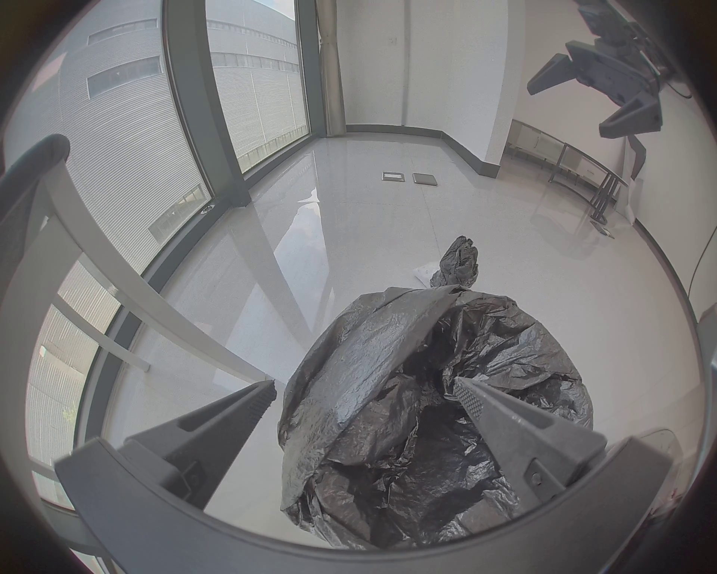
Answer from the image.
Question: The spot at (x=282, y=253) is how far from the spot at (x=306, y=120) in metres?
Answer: 1.820 m

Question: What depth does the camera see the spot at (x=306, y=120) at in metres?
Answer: 1.486 m

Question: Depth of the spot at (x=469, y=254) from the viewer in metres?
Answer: 0.325 m

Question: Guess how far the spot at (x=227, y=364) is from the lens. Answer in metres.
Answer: 0.238 m

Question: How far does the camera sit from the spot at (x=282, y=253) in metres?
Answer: 0.558 m

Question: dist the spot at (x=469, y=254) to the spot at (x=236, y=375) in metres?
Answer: 0.461 m

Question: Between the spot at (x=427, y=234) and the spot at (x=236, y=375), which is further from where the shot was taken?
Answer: The spot at (x=427, y=234)

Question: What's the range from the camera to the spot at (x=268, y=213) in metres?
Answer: 0.712 m

